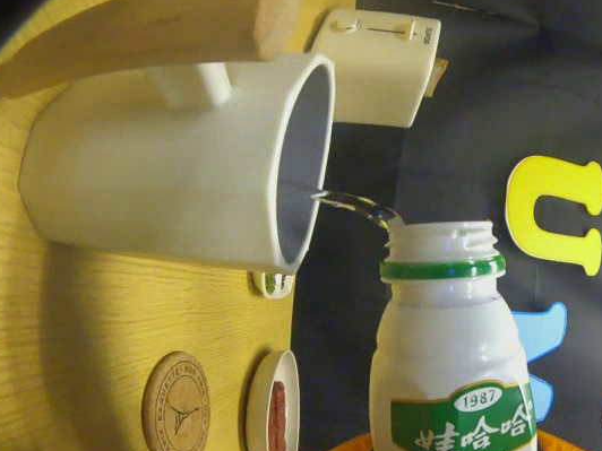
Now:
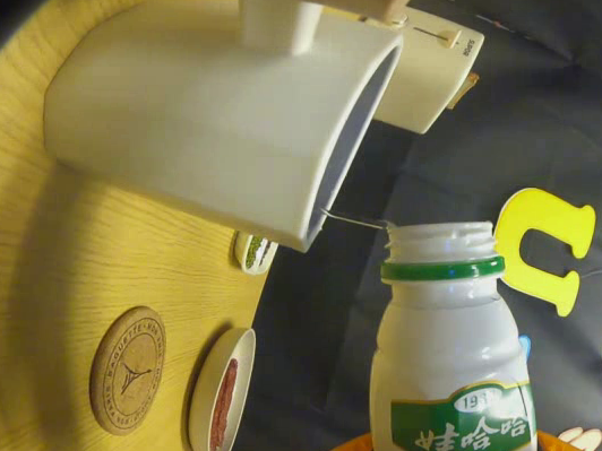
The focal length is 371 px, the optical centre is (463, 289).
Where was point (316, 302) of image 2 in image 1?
[348, 308]
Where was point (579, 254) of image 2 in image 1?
[595, 211]
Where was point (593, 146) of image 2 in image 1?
[582, 103]
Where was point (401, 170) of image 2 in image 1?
[399, 165]
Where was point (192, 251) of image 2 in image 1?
[211, 290]
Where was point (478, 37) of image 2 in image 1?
[434, 24]
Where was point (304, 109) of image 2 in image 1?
[240, 153]
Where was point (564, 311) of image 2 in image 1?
[592, 270]
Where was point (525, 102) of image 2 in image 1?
[502, 73]
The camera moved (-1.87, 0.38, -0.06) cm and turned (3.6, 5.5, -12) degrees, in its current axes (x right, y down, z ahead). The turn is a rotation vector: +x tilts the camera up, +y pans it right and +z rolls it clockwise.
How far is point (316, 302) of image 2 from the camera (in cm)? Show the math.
Same point in image 1: (348, 308)
Lens distortion: too large to triangulate
Depth by eye ≈ 77.9 cm
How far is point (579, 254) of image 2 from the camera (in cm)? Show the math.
Same point in image 1: (595, 211)
Lens distortion: too large to triangulate
Depth by eye ≈ 112.4 cm
